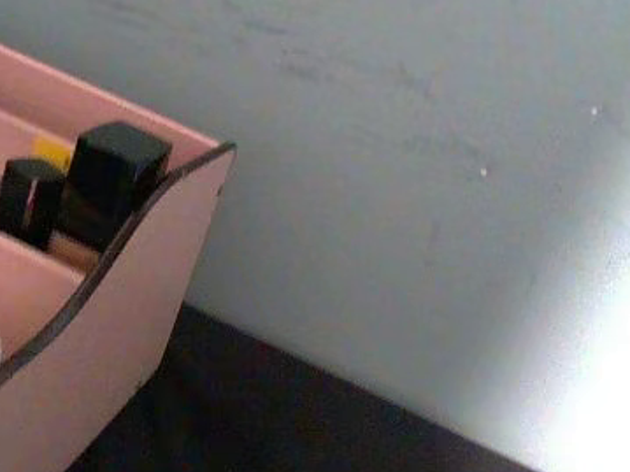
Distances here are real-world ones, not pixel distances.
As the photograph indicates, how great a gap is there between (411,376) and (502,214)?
0.12 metres

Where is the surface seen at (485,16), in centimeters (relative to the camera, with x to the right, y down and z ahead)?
(8.8, -11.4, 38.5)

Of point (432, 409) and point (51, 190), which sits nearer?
point (51, 190)

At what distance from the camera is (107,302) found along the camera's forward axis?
0.25m

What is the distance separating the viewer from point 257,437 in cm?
36.0

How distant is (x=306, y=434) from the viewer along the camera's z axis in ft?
1.24

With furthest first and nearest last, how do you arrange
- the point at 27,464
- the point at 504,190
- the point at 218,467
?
the point at 504,190
the point at 218,467
the point at 27,464

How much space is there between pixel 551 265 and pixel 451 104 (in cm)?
11.0

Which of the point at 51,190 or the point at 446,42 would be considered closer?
the point at 51,190

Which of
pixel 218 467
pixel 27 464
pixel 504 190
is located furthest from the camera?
pixel 504 190

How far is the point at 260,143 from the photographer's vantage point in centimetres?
42.9

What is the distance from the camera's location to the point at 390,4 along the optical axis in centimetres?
39.2

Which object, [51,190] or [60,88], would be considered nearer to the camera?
[51,190]

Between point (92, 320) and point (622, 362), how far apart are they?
0.32 m

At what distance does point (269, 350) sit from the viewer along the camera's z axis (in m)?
0.44

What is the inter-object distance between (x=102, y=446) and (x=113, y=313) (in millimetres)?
88

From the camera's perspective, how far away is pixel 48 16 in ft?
1.42

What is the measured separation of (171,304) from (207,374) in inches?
2.64

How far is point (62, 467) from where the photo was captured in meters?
0.28

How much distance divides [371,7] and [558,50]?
10.0 cm

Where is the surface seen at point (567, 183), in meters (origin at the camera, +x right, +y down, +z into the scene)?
(0.138, -0.028, 0.402)

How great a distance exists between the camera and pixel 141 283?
280mm

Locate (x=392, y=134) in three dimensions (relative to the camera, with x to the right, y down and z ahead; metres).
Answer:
(0.043, -0.058, 0.412)
